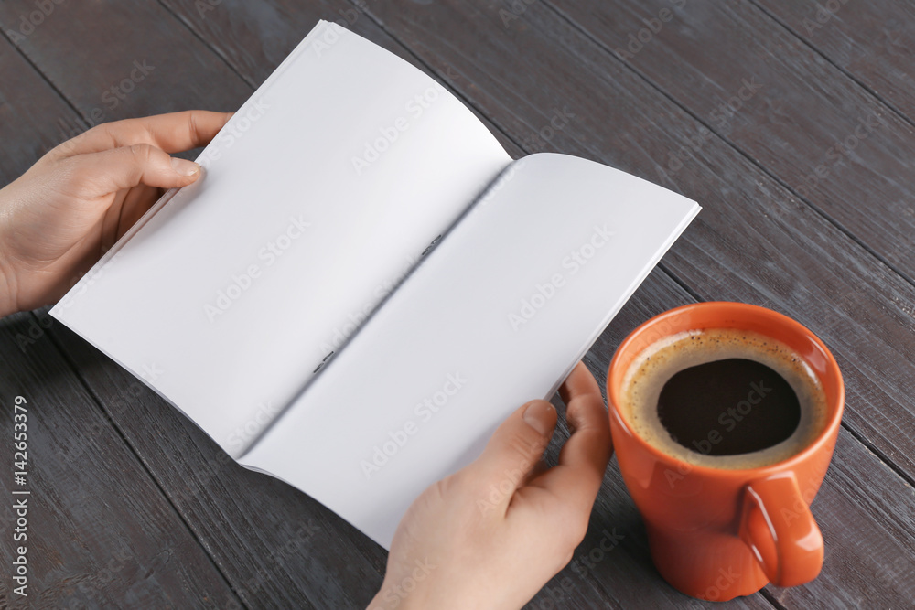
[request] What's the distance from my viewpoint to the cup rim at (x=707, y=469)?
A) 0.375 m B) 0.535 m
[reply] A) 0.375 m
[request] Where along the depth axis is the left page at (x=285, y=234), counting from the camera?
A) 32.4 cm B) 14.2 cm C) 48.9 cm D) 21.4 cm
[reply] C) 48.9 cm
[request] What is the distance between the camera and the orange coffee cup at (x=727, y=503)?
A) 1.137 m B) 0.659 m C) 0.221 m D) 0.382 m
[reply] D) 0.382 m
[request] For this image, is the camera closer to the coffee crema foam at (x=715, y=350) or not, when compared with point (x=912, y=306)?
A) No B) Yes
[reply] B) Yes
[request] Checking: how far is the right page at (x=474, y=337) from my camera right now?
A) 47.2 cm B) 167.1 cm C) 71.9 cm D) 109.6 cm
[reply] A) 47.2 cm
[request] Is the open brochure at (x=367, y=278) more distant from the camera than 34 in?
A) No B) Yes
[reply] A) No
